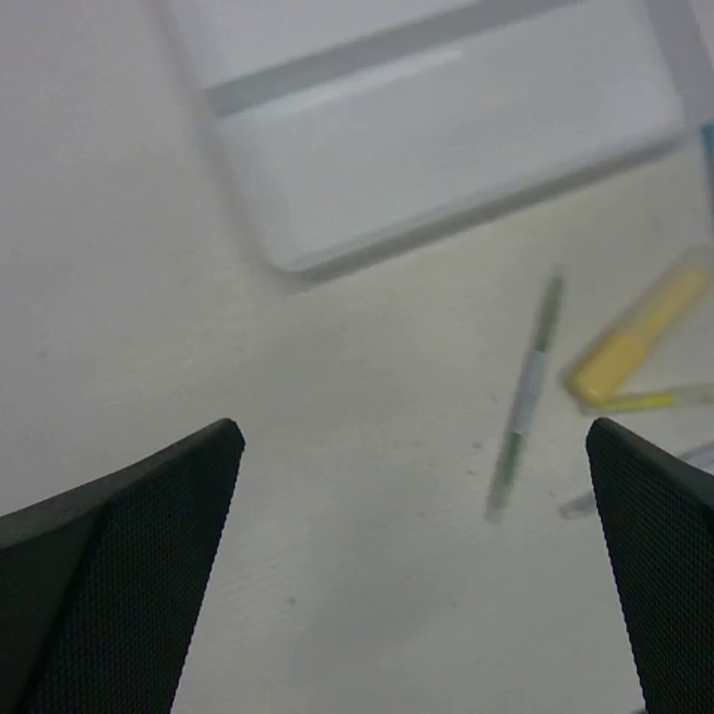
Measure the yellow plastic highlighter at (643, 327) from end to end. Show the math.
True span: about 12.3 cm
Endpoints: (578, 398), (713, 253)
Apparent span = sqrt((713 - 578)^2 + (398 - 253)^2) = 198 px
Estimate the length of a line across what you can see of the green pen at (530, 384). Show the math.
True span: about 14.8 cm
Endpoints: (491, 521), (561, 277)
Apparent span = sqrt((561 - 491)^2 + (521 - 277)^2) = 254 px
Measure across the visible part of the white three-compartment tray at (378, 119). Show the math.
True span: about 26.9 cm
Endpoints: (219, 135), (682, 135)
Apparent span = 682 - 219 = 463 px
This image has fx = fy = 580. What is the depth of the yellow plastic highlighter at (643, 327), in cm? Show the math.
Distance = focal length * true span / apparent span = 580 * 12.3 / 198 = 36.0 cm
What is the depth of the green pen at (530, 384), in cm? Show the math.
Distance = focal length * true span / apparent span = 580 * 14.8 / 254 = 33.8 cm
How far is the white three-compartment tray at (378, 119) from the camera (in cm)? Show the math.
Distance = focal length * true span / apparent span = 580 * 26.9 / 463 = 33.7 cm
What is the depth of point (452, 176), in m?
0.329
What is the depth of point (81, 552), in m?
0.085
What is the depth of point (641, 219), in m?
0.346
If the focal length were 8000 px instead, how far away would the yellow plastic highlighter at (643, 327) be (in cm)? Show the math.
Distance = focal length * true span / apparent span = 8000 * 12.3 / 198 = 497.0 cm
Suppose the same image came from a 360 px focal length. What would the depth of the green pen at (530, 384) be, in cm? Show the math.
Distance = focal length * true span / apparent span = 360 * 14.8 / 254 = 21.0 cm
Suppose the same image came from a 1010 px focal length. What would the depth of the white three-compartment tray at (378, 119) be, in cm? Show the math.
Distance = focal length * true span / apparent span = 1010 * 26.9 / 463 = 58.7 cm
